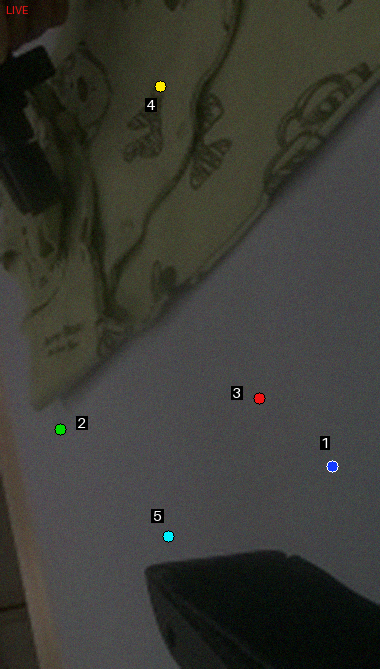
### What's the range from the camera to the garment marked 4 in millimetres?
approximately 316 mm

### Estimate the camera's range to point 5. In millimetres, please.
approximately 310 mm

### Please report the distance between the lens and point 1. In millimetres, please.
approximately 230 mm

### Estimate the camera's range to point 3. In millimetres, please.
approximately 261 mm

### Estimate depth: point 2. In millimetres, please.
approximately 414 mm

